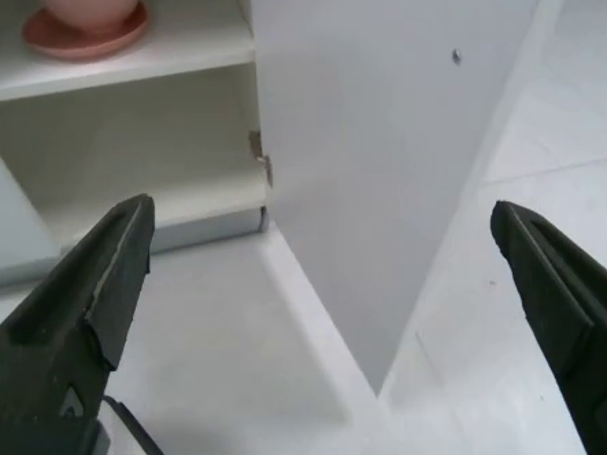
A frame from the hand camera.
* **the open door seen at x=406, y=128 range from camera (inches):** 13.4
* **point x=151, y=0 depth from viewpoint (inches):** 26.4
* **point x=481, y=125 z distance from camera (inches):** 10.4
* **foreground pick, point x=115, y=41 vs point x=293, y=23:** point x=293, y=23
